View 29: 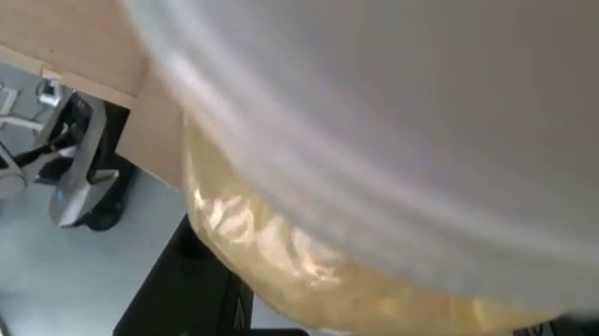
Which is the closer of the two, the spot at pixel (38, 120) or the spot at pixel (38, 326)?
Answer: the spot at pixel (38, 326)
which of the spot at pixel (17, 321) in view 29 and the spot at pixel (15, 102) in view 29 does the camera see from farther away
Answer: the spot at pixel (15, 102) in view 29
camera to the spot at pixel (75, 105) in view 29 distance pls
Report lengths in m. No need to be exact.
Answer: 1.9 m
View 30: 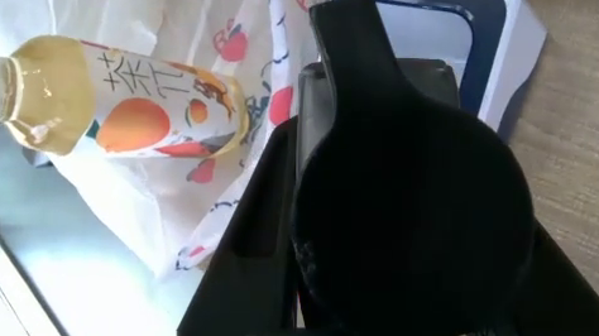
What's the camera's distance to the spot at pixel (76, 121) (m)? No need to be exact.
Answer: 0.2 m
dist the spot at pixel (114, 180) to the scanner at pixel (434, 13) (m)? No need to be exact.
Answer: 0.2 m
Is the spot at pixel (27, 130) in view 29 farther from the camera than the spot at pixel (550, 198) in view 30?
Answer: yes
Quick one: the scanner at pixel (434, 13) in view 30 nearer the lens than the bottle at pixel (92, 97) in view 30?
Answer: yes
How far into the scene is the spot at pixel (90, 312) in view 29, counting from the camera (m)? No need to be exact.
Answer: 1.7 m
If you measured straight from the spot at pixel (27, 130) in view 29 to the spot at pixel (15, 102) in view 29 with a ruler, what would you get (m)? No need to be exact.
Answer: 0.4 m
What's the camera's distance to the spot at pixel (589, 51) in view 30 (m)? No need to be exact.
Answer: 0.2 m
